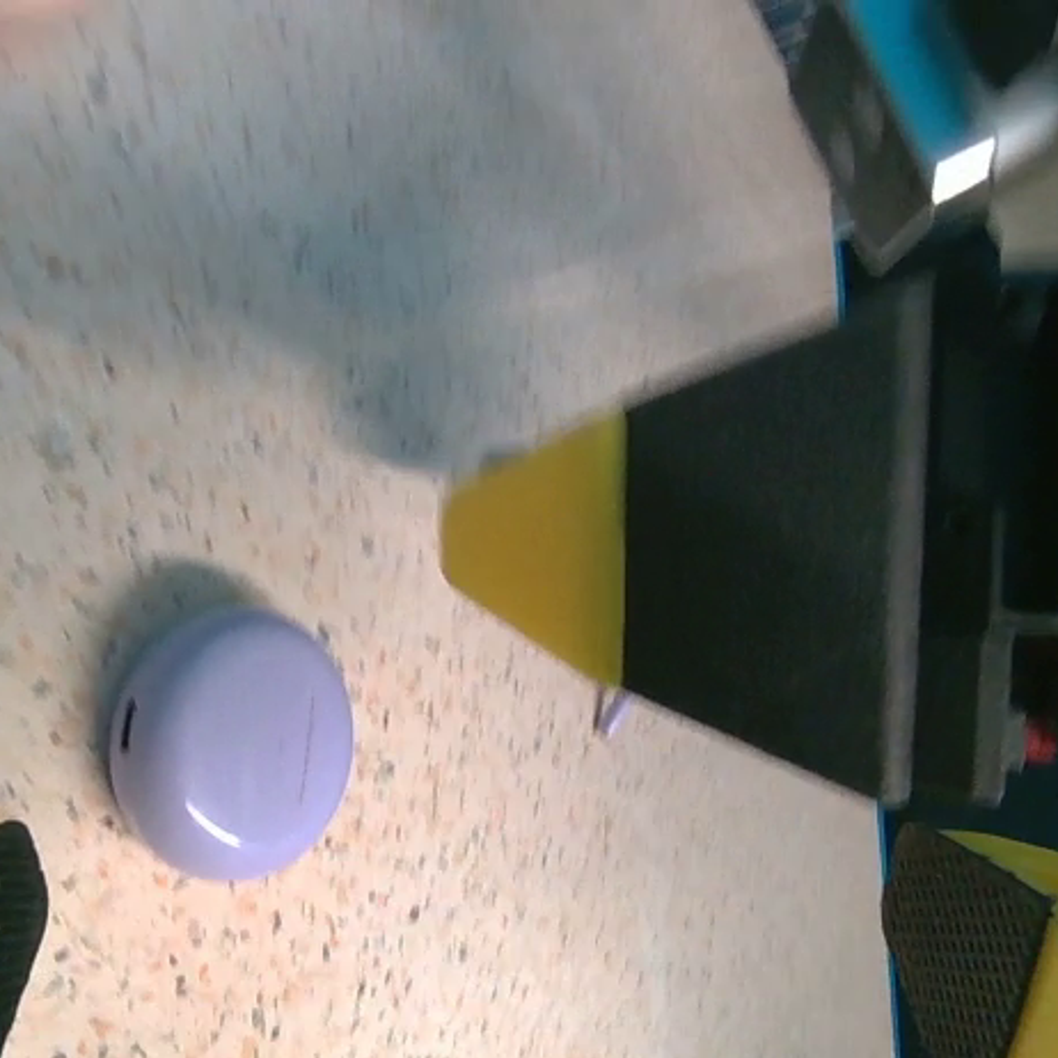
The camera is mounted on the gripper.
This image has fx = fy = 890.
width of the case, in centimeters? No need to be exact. 5 cm
